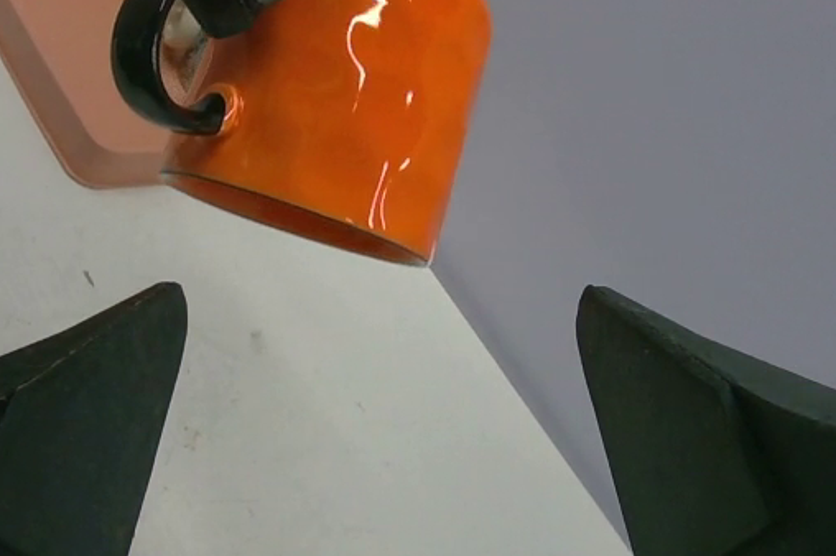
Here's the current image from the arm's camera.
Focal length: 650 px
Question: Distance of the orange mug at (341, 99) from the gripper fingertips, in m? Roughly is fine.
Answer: Measured from the fingertips, the orange mug at (341, 99) is 0.05 meters away.

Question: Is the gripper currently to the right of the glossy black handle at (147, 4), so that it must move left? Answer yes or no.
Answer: Yes

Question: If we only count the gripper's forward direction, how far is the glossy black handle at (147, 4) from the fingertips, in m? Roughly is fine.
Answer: For the fingertips to be even with the glossy black handle at (147, 4), the arm must advance 0.05 meters.

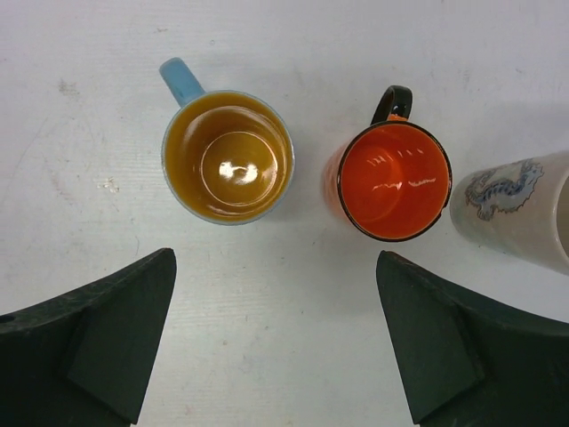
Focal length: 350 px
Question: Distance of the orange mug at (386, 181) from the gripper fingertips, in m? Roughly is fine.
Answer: Measured from the fingertips, the orange mug at (386, 181) is 0.22 meters away.

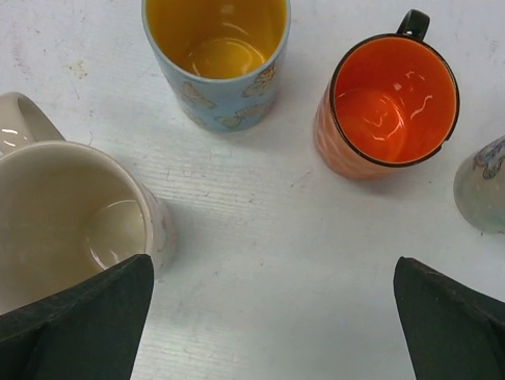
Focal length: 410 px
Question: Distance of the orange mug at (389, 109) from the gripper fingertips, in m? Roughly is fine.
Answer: Measured from the fingertips, the orange mug at (389, 109) is 0.24 meters away.

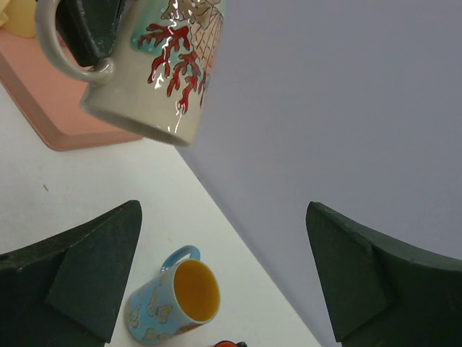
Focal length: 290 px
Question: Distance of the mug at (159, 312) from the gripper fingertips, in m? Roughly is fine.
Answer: Measured from the fingertips, the mug at (159, 312) is 0.27 meters away.

